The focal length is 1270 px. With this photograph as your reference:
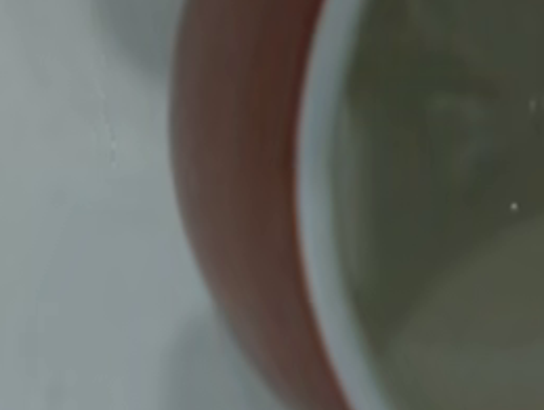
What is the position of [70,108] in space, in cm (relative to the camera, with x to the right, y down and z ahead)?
(-2.8, -1.3, 17.6)

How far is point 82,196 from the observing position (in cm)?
17.9

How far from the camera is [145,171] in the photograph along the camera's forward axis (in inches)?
7.05

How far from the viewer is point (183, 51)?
0.177m

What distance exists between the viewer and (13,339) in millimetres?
181

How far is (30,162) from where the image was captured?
17.7 cm

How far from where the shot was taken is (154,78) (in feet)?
0.580

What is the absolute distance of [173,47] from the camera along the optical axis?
17.6cm

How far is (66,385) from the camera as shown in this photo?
0.183 meters

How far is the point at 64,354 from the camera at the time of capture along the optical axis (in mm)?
182
